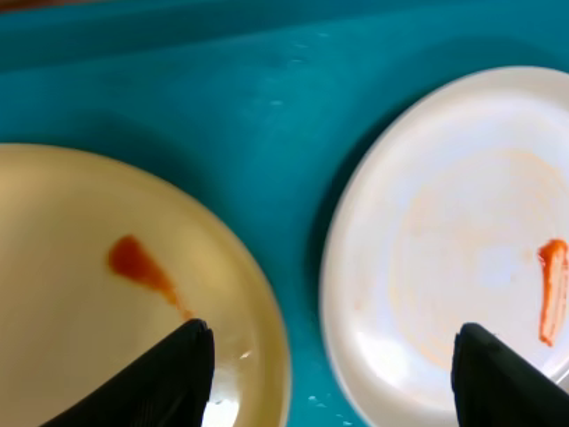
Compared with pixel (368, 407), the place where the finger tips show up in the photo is higher.
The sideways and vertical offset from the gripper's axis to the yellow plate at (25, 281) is 0.116 m to the left and 0.036 m down.
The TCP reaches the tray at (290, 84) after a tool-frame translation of 0.018 m to the left, 0.025 m up and 0.121 m forward.
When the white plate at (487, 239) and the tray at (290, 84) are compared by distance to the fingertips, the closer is the tray.
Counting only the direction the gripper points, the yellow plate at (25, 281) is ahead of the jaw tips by 0.065 m.
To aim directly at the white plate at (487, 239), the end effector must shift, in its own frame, down.
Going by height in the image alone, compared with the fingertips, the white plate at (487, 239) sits higher.
